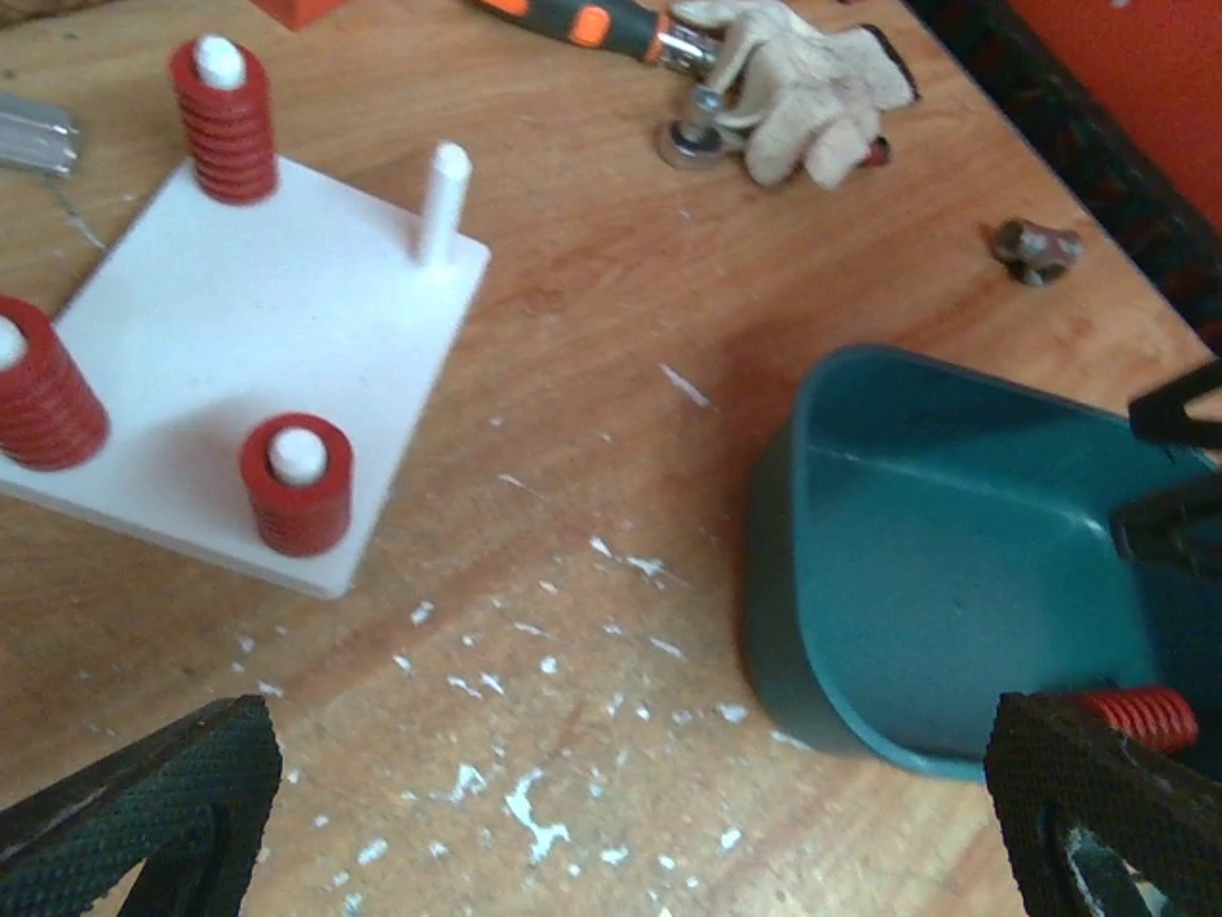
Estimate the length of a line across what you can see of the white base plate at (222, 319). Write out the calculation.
True span ≈ 12.2 cm
Opposite edges: (76, 296), (409, 441)
Apparent span = √((409 − 76)² + (441 − 296)²) = 363 px
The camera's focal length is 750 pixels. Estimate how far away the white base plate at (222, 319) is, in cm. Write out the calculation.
Distance = focal length × true span / apparent span = 750 × 12.2 / 363 = 25.2 cm
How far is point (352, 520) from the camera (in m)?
0.254
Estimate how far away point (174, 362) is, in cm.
25.5
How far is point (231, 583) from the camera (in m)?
0.248
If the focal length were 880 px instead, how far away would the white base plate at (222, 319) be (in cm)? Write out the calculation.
Distance = focal length × true span / apparent span = 880 × 12.2 / 363 = 29.6 cm
